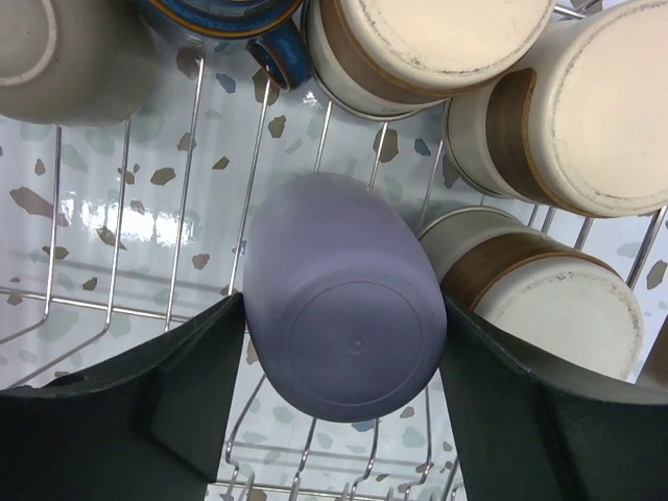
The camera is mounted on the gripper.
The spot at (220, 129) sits 21.9cm from the camera.
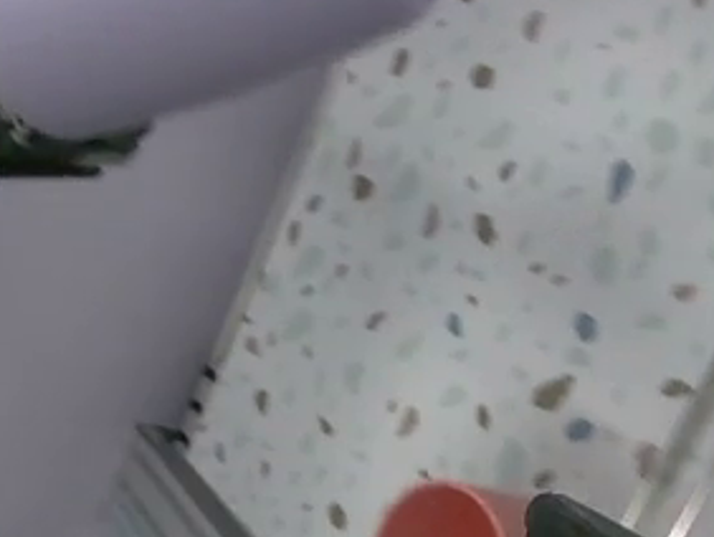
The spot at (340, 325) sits 64.8cm from the camera.
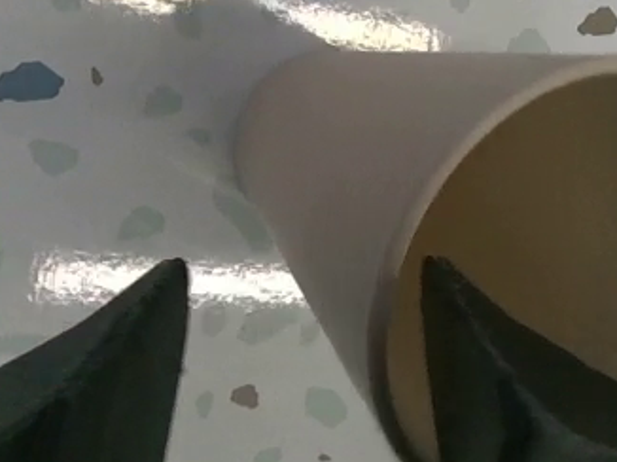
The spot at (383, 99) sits 14.2cm from the camera.
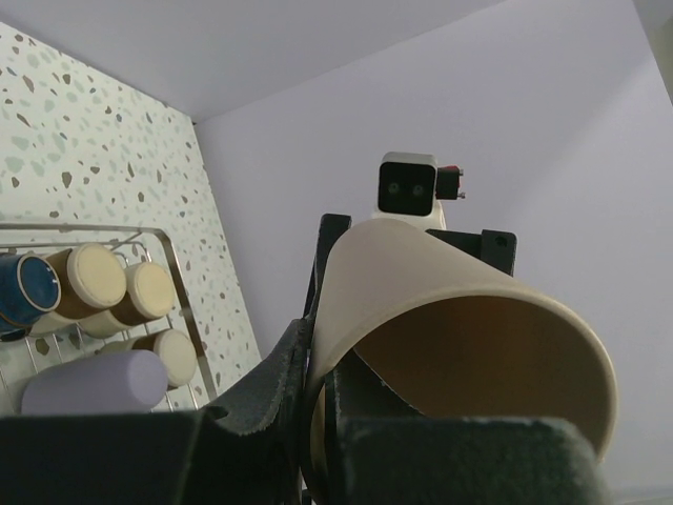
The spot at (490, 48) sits 82.4cm from the camera.
